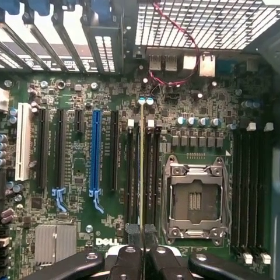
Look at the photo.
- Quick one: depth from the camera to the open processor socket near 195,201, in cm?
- 27.0 centimetres or so.
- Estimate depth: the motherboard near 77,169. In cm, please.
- Looks like 26.4 centimetres.
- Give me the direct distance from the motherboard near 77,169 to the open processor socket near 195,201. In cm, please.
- roughly 14.3 centimetres
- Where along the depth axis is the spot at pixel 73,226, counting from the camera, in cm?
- The depth is 25.9 centimetres.
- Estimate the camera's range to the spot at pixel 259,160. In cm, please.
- 27.7 centimetres, roughly.
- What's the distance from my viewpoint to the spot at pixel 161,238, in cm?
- Depth: 26.7 centimetres.
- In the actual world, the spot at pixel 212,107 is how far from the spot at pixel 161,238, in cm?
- It comes to 16.6 centimetres.
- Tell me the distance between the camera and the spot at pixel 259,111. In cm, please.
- About 28.1 centimetres from the camera.
